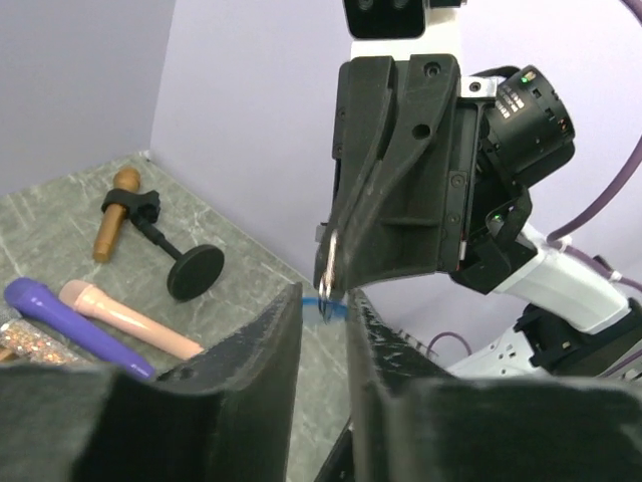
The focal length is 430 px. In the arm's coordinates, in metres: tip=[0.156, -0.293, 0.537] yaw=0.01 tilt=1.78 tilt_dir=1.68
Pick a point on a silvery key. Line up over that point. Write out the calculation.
Silvery key: at (331, 263)
Spot straight below the gripper: (324, 294)
Offset right in the picture ≈ -0.003 m
Offset up in the picture ≈ 0.004 m
Picture right, in the arm's axes = (cos(yaw), sin(yaw)) = (cos(0.01), sin(0.01)) = (1.000, 0.010)
Picture up, in the arm's axes = (-sin(yaw), cos(yaw)) = (-0.010, 1.000)
Move = offset right × picture right + offset up × picture up = -0.003 × (1.000, 0.010) + 0.004 × (-0.010, 1.000) = (-0.003, 0.004) m
Target = tip + move = (0.156, -0.293) + (-0.003, 0.004) = (0.153, -0.289) m
Length of the move = √((-0.003)² + 0.004²) = 0.005 m
Lined up before moving (within 0.02 m)? 0.005 < 0.02, so yes
